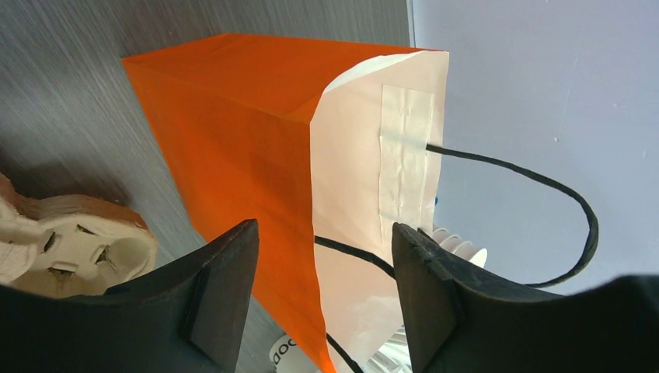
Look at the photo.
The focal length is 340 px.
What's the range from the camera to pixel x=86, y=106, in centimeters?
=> Around 30.6 cm.
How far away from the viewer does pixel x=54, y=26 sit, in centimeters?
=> It's roughly 27.3 cm from the lens.
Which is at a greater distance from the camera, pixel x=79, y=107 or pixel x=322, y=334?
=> It's pixel x=79, y=107.
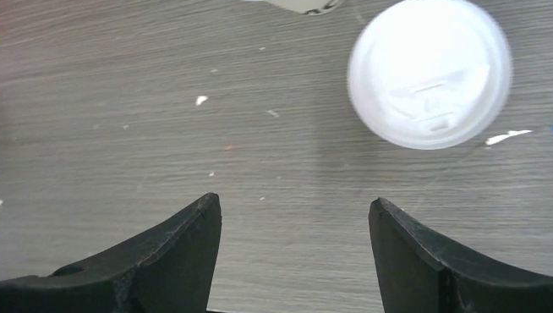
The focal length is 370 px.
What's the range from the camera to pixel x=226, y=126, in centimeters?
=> Around 30.8 cm.
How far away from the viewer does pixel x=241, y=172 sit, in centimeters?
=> It's roughly 30.9 cm from the lens.
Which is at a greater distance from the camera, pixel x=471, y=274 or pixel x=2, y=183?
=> It's pixel x=2, y=183.
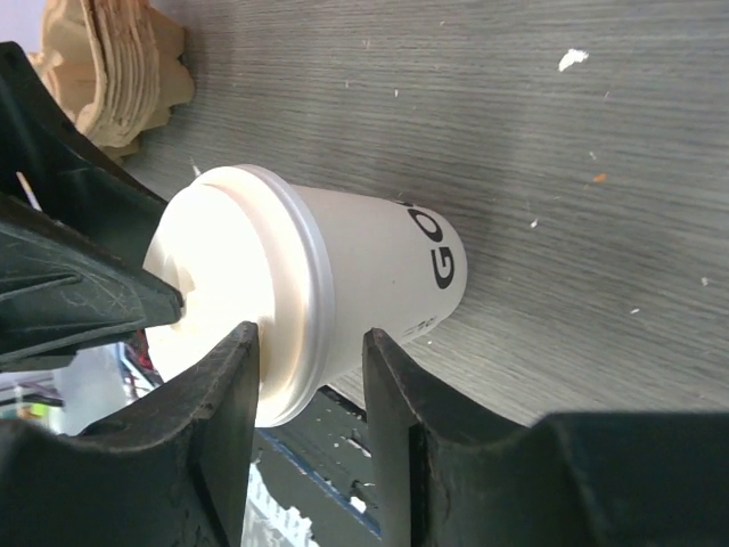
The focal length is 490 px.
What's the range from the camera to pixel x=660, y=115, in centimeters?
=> Around 17.6 cm.
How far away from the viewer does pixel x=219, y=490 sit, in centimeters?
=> It's roughly 8.3 cm from the lens.
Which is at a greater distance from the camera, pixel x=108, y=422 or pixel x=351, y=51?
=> It's pixel x=351, y=51.
